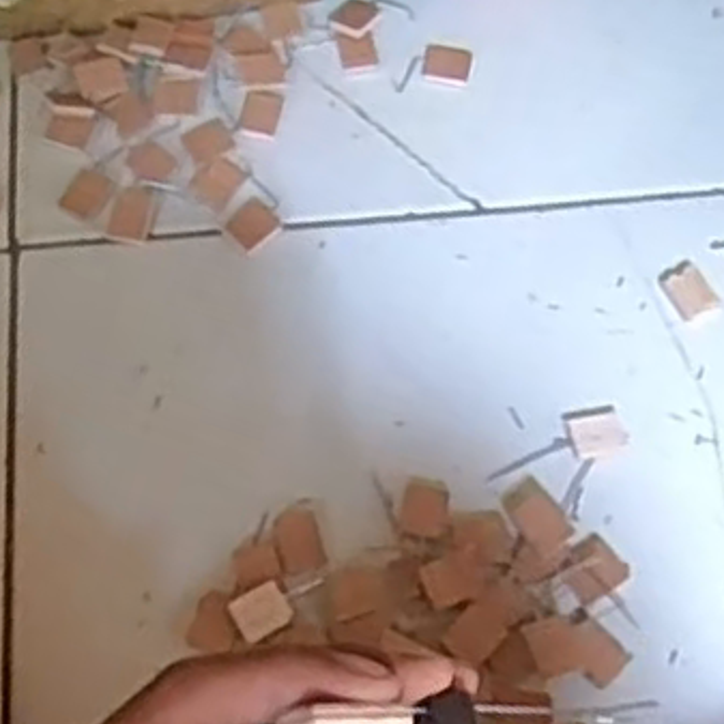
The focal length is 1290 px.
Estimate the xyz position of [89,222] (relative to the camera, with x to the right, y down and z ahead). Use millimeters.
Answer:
(-137, -70, 637)

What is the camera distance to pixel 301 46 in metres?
0.69

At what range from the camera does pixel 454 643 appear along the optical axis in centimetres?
56.1

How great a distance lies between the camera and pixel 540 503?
0.59m

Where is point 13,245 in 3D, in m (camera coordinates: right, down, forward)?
(-0.174, -0.058, 0.633)

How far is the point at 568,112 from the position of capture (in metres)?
0.68

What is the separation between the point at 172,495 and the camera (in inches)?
23.27

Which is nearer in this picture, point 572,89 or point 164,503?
point 164,503

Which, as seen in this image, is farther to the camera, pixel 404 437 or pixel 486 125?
pixel 486 125

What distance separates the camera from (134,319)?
62.1 cm

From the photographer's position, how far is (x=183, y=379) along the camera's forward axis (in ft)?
2.00

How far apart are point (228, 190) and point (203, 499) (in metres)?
0.16

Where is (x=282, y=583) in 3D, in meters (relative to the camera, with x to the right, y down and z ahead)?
(-0.035, 0.095, 0.569)

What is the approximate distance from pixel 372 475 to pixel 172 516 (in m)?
0.09

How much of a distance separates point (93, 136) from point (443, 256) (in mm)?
190

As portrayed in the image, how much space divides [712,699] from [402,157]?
0.955 feet

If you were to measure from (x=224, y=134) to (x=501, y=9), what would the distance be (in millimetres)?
169

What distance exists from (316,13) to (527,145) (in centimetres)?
13.6

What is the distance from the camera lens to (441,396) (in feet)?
2.02

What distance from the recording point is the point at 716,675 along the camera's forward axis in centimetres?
56.9

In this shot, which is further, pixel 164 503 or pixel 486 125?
pixel 486 125
